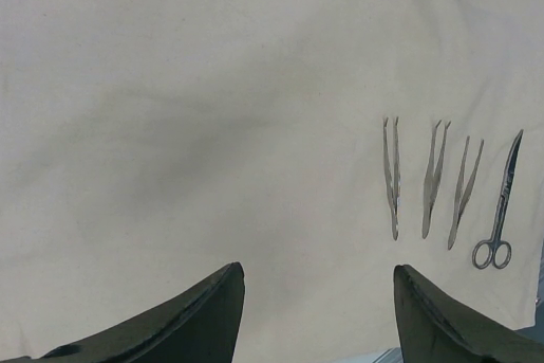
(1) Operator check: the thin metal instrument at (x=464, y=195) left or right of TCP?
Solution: Right.
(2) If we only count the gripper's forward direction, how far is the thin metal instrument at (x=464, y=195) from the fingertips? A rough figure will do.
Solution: 18 cm.
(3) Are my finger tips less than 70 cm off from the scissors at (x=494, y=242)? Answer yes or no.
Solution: Yes.
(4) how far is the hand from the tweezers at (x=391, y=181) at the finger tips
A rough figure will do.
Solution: 20 cm.
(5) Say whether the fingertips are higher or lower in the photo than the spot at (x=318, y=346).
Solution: Higher.
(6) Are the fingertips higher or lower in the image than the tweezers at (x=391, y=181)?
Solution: Lower.
